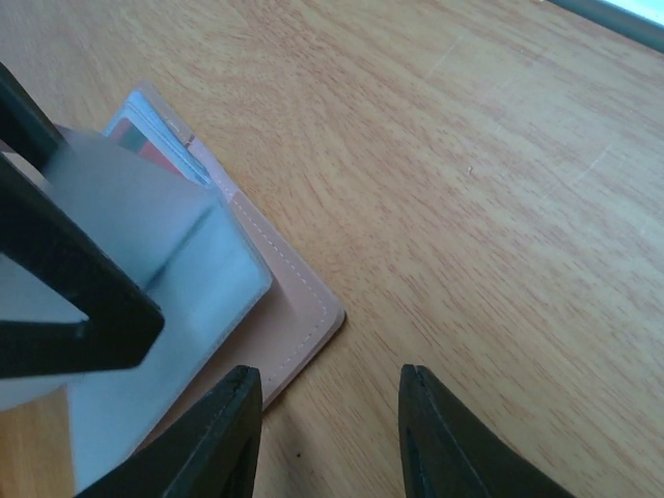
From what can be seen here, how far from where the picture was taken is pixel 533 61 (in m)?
0.10

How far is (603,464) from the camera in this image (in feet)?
0.26

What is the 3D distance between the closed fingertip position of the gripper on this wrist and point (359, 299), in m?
0.03

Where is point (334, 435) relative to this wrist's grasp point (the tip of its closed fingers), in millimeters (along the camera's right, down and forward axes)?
(1, 15, 10)

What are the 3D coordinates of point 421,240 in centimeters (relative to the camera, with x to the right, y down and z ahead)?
(2.4, -0.2, 10.7)

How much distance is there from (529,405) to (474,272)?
31 mm

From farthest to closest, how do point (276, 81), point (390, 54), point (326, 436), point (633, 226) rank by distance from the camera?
point (276, 81) > point (390, 54) > point (326, 436) > point (633, 226)

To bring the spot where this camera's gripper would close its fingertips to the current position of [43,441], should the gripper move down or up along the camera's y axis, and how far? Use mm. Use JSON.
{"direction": "down", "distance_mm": 46}

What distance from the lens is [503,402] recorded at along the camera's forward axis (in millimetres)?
88

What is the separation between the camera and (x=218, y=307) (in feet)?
0.41

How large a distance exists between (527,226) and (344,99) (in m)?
0.07

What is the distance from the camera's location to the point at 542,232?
9.3 centimetres

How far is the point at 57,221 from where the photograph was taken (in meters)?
0.07

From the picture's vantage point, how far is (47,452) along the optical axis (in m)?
0.16

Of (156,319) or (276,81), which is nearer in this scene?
(156,319)

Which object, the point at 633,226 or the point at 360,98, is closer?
the point at 633,226

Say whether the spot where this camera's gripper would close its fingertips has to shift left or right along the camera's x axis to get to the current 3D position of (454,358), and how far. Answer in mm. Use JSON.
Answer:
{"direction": "right", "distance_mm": 29}

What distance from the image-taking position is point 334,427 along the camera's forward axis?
4.16 inches

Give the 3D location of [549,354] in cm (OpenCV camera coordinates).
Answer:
(4.7, 2.3, 8.6)

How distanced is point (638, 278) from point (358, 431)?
2.82 inches

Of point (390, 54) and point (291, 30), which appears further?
point (291, 30)

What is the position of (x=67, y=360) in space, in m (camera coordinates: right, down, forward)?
(-0.055, 0.024, 0.084)

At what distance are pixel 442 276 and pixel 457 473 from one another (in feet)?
0.16

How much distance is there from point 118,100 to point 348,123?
13.8 centimetres

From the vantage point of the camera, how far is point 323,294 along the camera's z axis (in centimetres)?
11.5

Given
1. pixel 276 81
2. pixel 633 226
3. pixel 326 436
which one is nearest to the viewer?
pixel 633 226

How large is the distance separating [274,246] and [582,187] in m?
0.09
